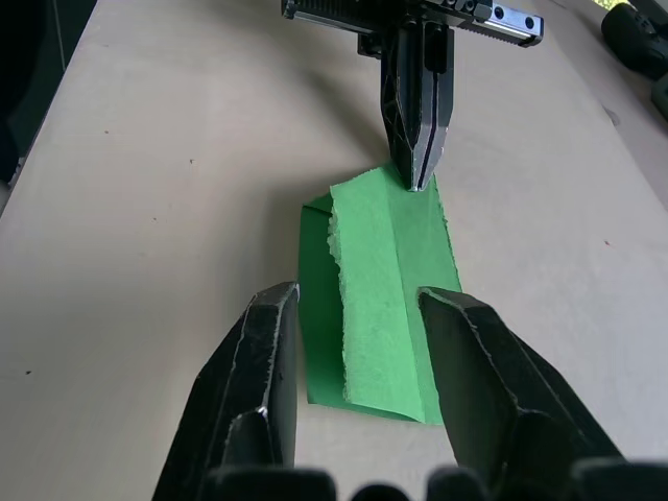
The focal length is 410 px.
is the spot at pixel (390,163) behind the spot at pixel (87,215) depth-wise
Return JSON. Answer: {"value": true}
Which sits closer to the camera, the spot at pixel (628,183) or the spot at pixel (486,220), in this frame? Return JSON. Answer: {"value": "spot at pixel (486,220)"}
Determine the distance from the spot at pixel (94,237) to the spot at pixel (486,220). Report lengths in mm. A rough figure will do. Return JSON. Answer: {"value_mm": 164}
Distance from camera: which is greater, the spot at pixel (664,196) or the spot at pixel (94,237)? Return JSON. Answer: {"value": "spot at pixel (664,196)"}
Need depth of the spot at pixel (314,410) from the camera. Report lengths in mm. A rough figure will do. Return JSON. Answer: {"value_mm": 123}
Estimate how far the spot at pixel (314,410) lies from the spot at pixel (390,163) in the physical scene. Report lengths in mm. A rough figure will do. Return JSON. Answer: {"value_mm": 116}
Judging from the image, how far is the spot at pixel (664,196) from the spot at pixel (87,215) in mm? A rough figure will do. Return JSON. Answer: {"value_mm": 362}
